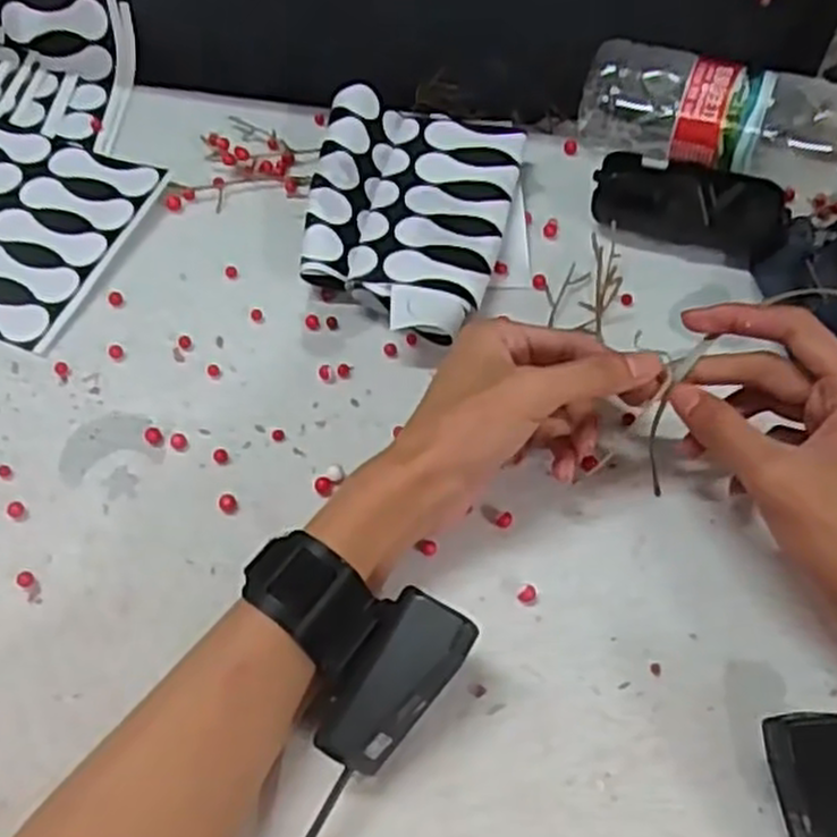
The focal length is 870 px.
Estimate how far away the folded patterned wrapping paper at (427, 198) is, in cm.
51.3
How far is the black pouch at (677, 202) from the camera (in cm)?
52.2
